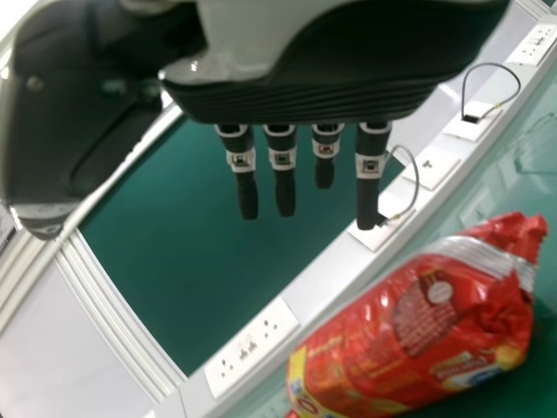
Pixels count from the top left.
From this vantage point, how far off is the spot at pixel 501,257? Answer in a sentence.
The distance from the camera to the spot at pixel 501,257 is 9.9 centimetres.

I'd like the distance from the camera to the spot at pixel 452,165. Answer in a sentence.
In this image, the depth of the spot at pixel 452,165 is roughly 53.2 centimetres.

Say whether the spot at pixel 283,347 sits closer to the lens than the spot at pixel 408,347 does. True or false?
False

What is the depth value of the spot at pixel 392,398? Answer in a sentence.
By my estimate, the spot at pixel 392,398 is 10.5 centimetres from the camera.

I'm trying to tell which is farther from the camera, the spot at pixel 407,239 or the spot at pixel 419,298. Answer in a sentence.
In this photo, of the spot at pixel 407,239 and the spot at pixel 419,298, the more distant one is the spot at pixel 407,239.

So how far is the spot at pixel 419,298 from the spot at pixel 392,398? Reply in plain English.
Straight-line distance, the spot at pixel 419,298 to the spot at pixel 392,398: 4.1 centimetres.

